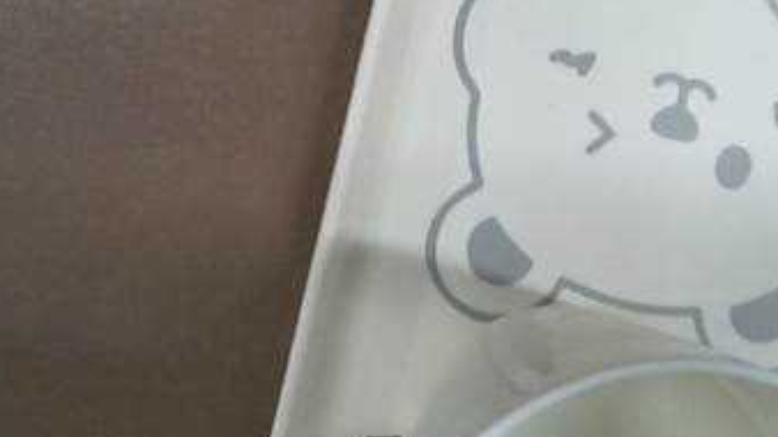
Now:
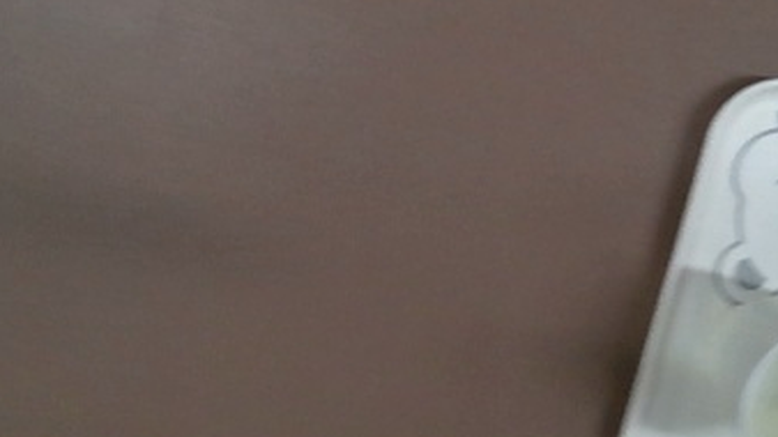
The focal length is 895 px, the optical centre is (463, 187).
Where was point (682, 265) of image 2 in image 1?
[350, 236]
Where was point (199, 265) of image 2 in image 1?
out of view
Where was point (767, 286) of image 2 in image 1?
[534, 278]
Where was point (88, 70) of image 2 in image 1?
out of view
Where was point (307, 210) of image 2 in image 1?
out of view
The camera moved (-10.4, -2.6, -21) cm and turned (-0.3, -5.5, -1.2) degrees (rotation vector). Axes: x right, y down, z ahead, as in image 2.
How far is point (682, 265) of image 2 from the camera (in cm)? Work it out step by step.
In image 1: (350, 236)
Lens distortion: small
With the camera's turn undone = (350, 236) rotated by (0.3, 5.5, 1.2) degrees = (436, 229)
Parallax in x = 436 − 682 = -246 px
Pixels from centre = 436 − 463 = -27 px
Depth = (focal length × move right − pixels from centre × move ahead) ÷ parallax = (895 × (-10.4) − (-27) × (-21)) ÷ (-246) = (-9308 − 567) ÷ (-246) = -9875 ÷ (-246) = 40.1 cm
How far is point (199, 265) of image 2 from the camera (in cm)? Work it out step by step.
In image 1: out of view, so can't triangulate
Depth ≈ 40.6 cm
